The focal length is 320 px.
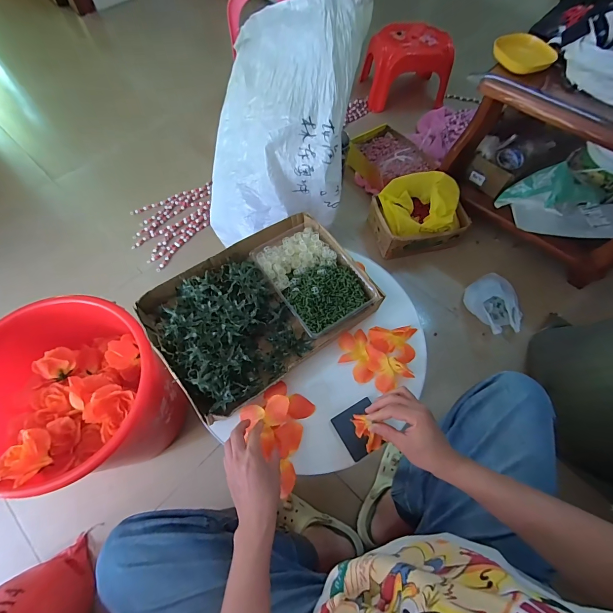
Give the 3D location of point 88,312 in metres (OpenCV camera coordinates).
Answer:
(-0.468, 0.013, 0.686)

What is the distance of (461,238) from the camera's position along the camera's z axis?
107.8 cm

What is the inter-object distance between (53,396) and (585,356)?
1071mm

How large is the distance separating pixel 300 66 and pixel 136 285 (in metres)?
0.794

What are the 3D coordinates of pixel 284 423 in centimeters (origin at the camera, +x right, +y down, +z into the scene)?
(-3.9, 20.6, 56.2)

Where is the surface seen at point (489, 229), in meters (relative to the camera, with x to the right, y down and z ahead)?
(0.659, -0.276, 1.151)

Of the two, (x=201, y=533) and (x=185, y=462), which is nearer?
(x=201, y=533)

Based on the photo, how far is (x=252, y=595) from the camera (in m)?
0.370

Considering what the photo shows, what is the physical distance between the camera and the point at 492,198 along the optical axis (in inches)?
43.30

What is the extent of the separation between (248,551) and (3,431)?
528mm

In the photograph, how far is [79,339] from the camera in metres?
0.715

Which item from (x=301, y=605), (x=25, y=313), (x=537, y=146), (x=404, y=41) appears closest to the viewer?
(x=301, y=605)

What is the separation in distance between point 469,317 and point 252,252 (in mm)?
725

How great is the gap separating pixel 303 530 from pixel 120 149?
1.454 metres

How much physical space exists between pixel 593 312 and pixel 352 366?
0.940m

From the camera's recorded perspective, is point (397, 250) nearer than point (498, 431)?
No

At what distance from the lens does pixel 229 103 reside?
2.904 ft

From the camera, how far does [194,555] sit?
1.534ft

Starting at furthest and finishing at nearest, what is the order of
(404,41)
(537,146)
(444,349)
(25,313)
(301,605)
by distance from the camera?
(404,41) → (537,146) → (444,349) → (25,313) → (301,605)

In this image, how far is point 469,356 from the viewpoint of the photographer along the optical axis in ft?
3.191

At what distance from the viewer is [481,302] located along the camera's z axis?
98.6 centimetres

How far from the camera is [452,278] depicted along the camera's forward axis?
1148mm
